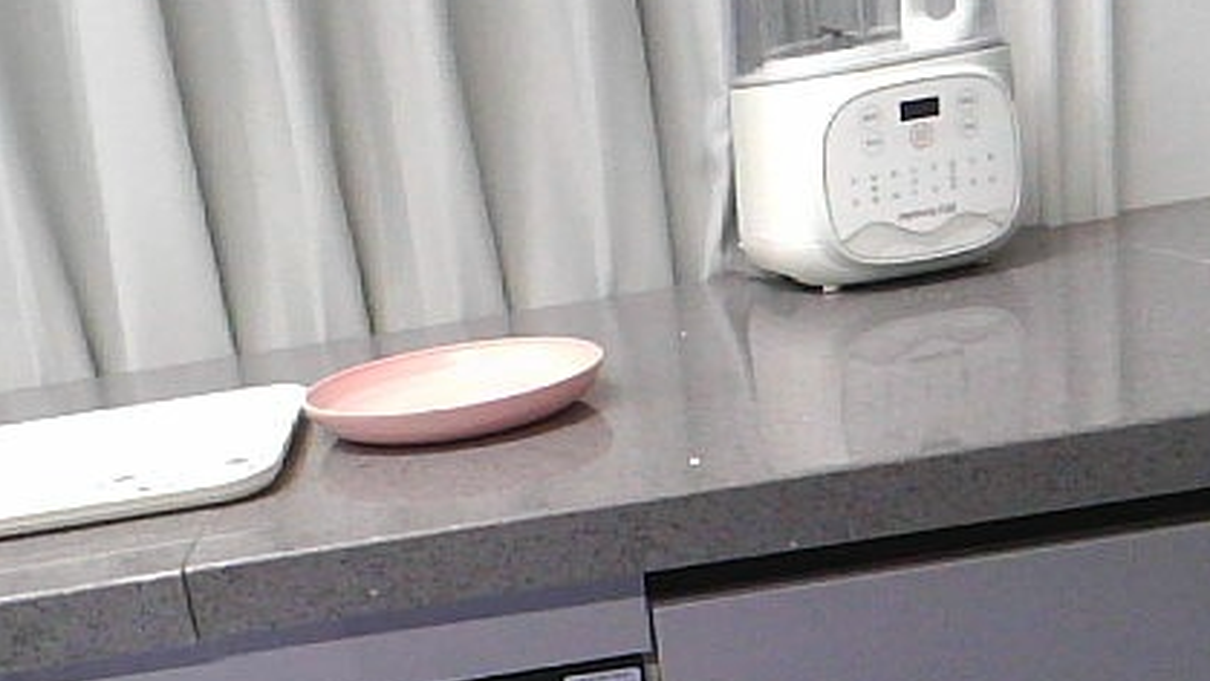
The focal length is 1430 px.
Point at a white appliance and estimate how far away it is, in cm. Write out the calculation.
Location: (876, 137)
Opposite edges: (734, 80), (1008, 75)
Size in the image = sqrt((1008 - 734)^2 + (80 - 75)^2) = 274 px
Physical size: about 22.3 cm
Distance = focal length * physical size / size in the image = 1430 * 22.3 / 274 = 116.4 cm
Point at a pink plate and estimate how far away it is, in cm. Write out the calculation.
Location: (414, 411)
Opposite edges: (312, 418), (599, 365)
Size in the image = sqrt((599 - 312)^2 + (418 - 365)^2) = 292 px
Physical size: about 18.7 cm
Distance = focal length * physical size / size in the image = 1430 * 18.7 / 292 = 91.6 cm
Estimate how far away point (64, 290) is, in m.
1.353
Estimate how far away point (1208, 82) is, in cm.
127.3
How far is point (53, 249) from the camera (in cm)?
133.9
